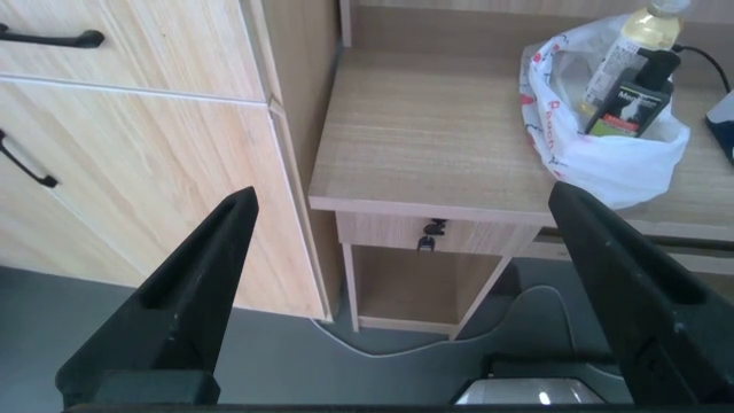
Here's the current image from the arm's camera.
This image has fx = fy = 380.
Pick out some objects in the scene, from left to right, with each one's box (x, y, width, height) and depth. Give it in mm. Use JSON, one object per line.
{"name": "wooden cabinet", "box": [0, 0, 342, 319], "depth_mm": 441}
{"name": "wooden cabinet", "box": [310, 0, 424, 337], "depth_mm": 506}
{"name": "white plastic bag", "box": [520, 16, 170, 193], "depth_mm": 432}
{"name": "clear plastic bottle", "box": [580, 0, 110, 116], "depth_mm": 458}

